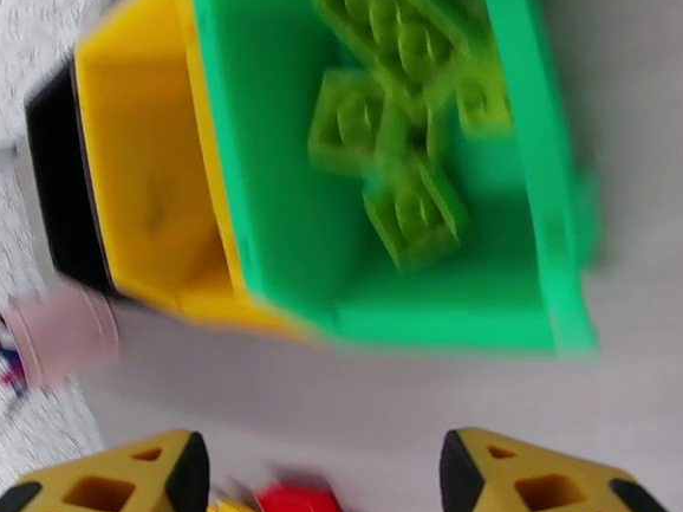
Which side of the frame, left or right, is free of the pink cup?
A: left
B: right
B
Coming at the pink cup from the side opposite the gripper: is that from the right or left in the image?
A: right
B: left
B
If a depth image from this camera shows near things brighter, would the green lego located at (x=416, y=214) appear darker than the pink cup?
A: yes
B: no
B
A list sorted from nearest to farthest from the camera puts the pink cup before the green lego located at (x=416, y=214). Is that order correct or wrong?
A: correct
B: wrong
B
